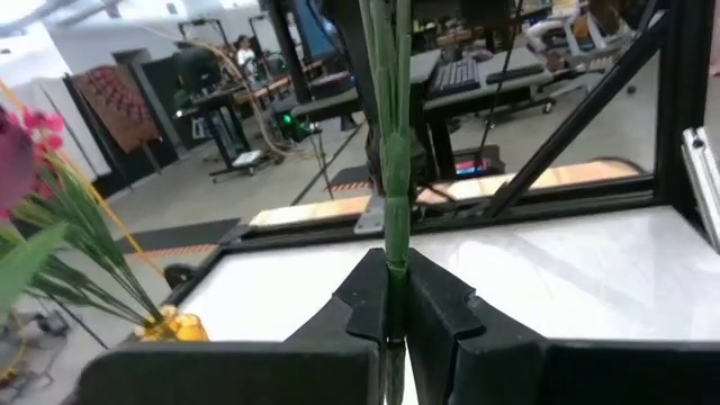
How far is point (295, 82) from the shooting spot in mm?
1224

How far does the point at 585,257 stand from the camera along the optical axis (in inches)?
17.25

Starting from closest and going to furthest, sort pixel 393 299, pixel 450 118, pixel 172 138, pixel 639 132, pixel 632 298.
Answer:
pixel 393 299 < pixel 632 298 < pixel 450 118 < pixel 639 132 < pixel 172 138

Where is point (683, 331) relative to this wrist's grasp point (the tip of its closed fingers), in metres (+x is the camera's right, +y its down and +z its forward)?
(0.276, 0.093, 0.212)

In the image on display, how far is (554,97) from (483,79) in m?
2.830

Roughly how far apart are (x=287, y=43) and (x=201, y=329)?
0.996 m

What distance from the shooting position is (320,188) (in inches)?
131.65

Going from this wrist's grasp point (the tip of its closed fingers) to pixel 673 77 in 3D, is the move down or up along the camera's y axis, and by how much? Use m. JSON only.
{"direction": "up", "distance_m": 0.165}

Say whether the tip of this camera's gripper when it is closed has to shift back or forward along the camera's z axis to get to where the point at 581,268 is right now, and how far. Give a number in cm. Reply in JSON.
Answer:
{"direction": "forward", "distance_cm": 31.4}

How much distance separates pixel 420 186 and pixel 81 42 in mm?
5542

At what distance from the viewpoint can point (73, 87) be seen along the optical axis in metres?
4.412

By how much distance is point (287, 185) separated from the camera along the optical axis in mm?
3674

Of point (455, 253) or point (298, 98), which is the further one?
point (298, 98)

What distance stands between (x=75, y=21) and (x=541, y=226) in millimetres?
5783

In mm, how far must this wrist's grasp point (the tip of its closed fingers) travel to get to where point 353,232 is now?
521

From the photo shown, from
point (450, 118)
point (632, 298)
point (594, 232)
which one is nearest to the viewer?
point (632, 298)

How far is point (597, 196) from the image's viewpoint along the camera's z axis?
533mm

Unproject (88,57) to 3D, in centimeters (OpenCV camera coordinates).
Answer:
(-342.5, -184.6, 449.3)

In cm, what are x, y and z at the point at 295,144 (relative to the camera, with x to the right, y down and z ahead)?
(-85.3, -77.4, 460.3)

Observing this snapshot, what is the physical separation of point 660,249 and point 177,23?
5756 millimetres

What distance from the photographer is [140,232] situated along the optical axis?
12.106ft

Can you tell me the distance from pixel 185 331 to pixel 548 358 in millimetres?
445

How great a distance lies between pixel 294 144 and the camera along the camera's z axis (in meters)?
4.606

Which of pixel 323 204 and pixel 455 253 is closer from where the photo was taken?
pixel 455 253

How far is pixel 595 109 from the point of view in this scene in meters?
0.451

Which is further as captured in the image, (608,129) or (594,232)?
(608,129)

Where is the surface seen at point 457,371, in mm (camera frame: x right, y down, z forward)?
(16, 28, 62)
